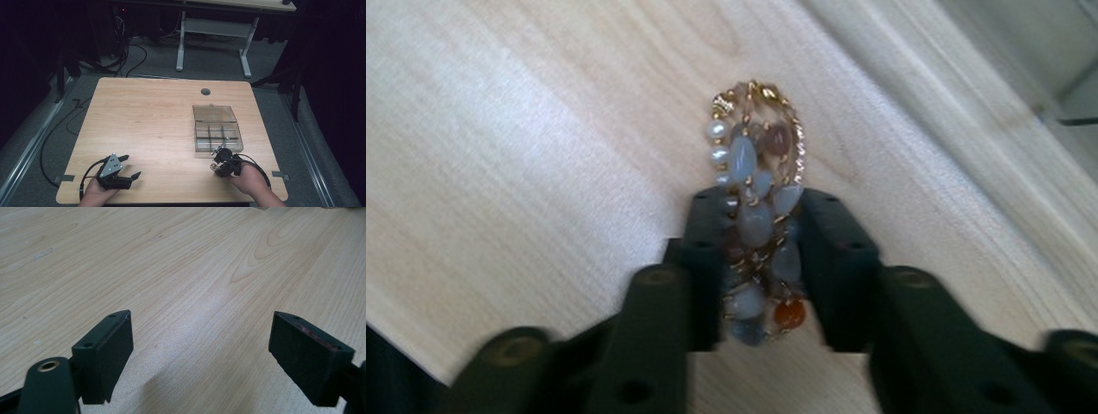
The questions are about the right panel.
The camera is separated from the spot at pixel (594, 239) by 0.109 metres.
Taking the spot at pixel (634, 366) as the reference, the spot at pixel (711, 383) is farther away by 0.064 metres.
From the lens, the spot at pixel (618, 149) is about 0.106 metres away.
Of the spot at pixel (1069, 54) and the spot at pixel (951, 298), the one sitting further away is the spot at pixel (1069, 54).
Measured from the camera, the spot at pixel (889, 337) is 0.064 metres away.
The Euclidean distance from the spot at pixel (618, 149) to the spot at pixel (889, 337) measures 0.082 metres.
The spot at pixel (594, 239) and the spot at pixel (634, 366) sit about 0.065 metres from each other.
